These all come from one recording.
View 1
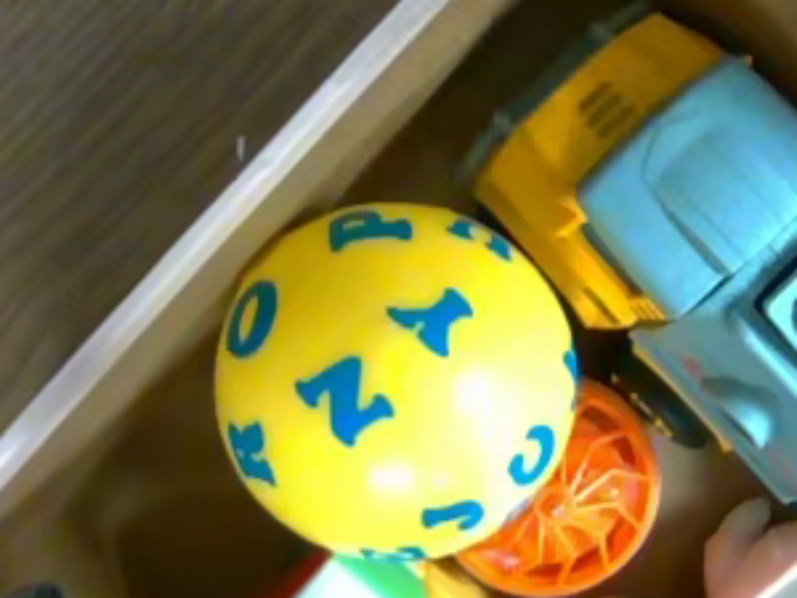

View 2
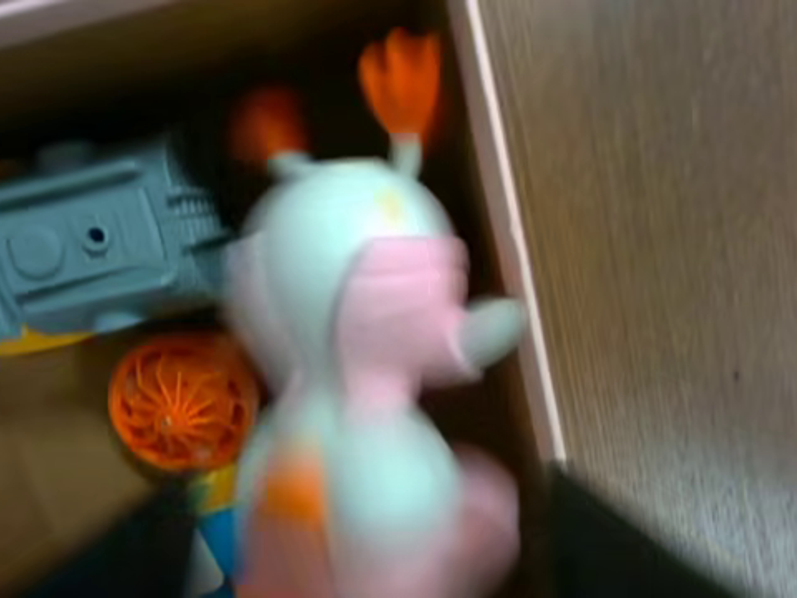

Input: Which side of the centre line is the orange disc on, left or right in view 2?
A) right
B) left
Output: B
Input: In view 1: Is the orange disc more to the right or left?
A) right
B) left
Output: A
